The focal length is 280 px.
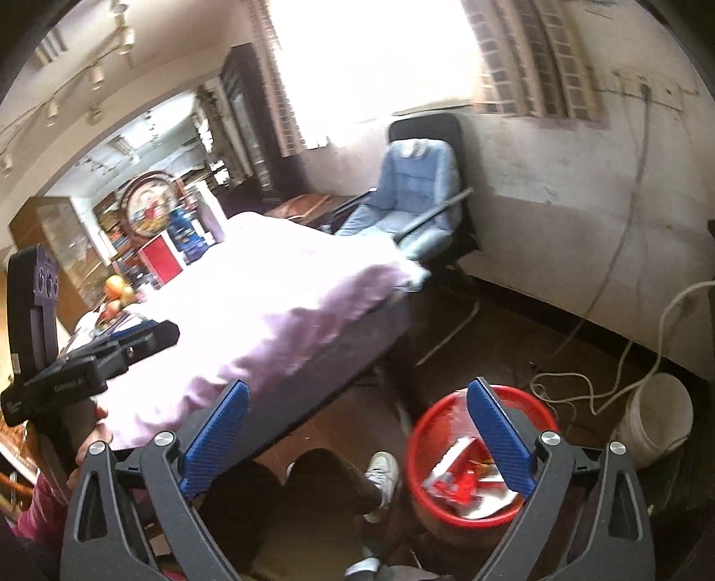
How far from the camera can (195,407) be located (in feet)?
0.807

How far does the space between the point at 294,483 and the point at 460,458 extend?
28.8 cm

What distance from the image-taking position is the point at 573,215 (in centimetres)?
67.6

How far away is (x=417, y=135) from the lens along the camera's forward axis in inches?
35.73

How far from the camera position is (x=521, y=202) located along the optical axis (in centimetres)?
82.1

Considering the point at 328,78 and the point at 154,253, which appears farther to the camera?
the point at 328,78

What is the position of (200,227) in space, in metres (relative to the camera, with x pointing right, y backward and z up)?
(-0.503, -0.744, 0.239)

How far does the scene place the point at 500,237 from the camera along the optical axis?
99.2 centimetres

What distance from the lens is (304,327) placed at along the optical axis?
0.971 ft

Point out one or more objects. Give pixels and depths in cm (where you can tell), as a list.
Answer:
- blue chair [411, 197]: 106.6 cm
- white bucket [657, 420]

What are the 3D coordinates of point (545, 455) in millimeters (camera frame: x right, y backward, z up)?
(58, -62, -48)

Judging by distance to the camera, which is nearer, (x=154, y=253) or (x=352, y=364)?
(x=352, y=364)

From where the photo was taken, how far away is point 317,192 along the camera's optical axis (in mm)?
1916

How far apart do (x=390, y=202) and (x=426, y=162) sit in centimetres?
32.3

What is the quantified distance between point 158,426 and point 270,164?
1.999 metres

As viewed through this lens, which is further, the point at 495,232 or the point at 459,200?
the point at 495,232

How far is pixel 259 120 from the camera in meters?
1.572

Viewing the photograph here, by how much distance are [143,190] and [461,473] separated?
1.122 m
